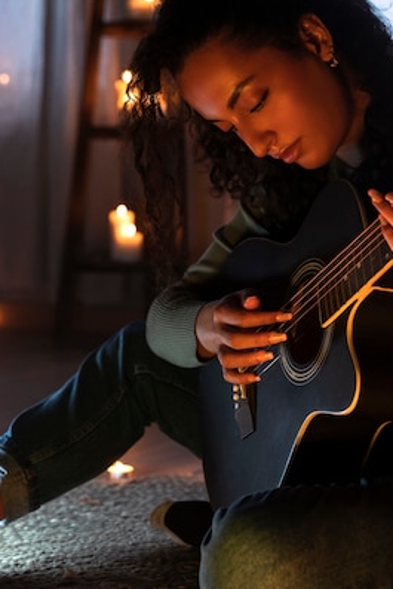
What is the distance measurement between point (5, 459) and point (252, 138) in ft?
1.72

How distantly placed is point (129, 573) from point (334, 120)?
2.09ft

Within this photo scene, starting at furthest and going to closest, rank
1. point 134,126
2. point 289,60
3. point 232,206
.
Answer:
point 232,206, point 134,126, point 289,60

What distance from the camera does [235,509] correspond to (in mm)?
1167

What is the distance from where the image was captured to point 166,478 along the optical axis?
1953mm

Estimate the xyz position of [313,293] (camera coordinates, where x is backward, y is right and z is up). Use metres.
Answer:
(-1.22, 0.13, 0.00)

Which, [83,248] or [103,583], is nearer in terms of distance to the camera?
[103,583]

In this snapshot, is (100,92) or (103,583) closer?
(103,583)

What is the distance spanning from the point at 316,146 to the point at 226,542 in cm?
45

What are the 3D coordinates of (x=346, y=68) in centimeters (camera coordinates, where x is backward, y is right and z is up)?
(-131, 18, 27)

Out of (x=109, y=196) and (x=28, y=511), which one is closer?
(x=28, y=511)

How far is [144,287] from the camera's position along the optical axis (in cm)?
352

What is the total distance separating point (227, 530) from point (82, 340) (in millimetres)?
2532

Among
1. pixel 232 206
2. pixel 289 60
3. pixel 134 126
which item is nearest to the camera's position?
pixel 289 60

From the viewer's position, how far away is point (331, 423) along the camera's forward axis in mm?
1156

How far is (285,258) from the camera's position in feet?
4.51

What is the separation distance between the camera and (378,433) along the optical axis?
1.17 meters

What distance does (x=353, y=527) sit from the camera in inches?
43.9

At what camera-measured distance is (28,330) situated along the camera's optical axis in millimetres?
4004

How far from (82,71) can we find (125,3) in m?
0.27

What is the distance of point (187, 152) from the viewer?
11.4 ft

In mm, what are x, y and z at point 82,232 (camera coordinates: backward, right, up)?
(-3668, -376, 206)

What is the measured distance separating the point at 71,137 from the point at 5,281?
1.88ft
